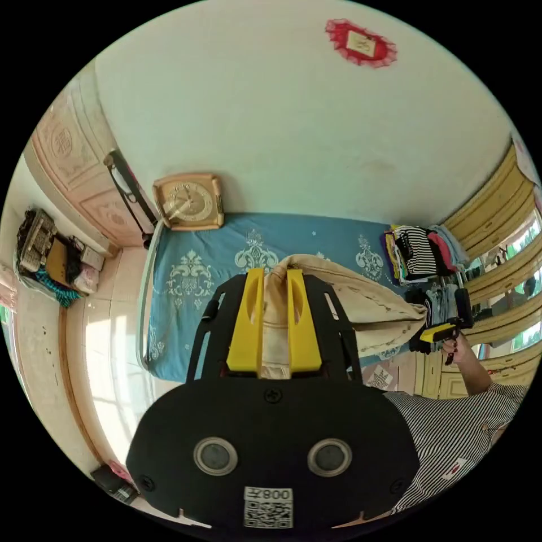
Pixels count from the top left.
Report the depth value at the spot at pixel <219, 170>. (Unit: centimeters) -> 78.9 centimeters
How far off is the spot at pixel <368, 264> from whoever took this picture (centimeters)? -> 115.8 centimeters
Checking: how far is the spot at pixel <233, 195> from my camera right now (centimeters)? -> 99.6 centimeters
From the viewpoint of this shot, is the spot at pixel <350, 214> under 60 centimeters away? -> No
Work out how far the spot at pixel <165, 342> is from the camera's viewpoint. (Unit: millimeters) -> 801 millimeters
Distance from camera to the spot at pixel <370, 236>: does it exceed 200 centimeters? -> No
